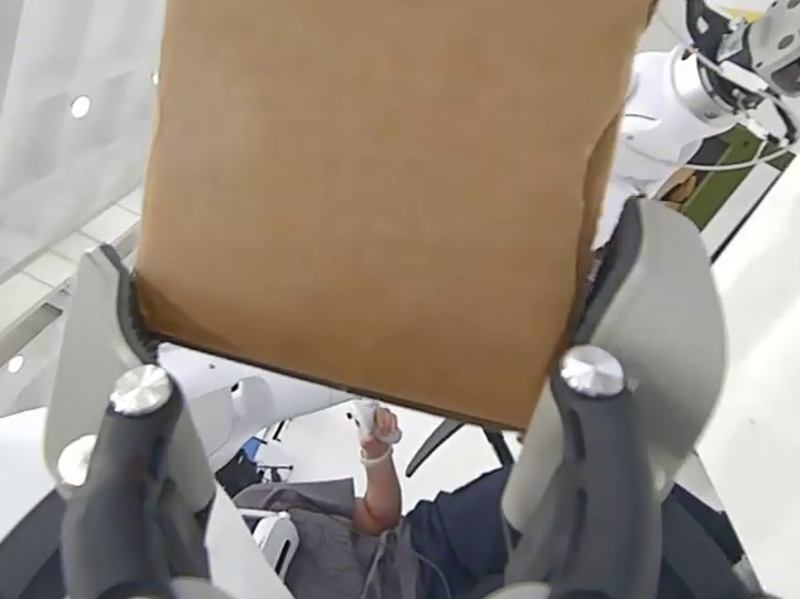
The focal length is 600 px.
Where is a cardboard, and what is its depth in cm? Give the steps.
Location: (388, 101)
Endpoints: (157, 120), (604, 183)
Span in pixels = sqrt((604 - 157)^2 + (183 - 120)^2) = 451 px
Real span ≈ 8.2 cm
Depth = focal length * real span / span in pixels = 600 * 8.2 / 451 = 10.9 cm
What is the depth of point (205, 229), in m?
0.11
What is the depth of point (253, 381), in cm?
55.8
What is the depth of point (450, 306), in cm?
10.6
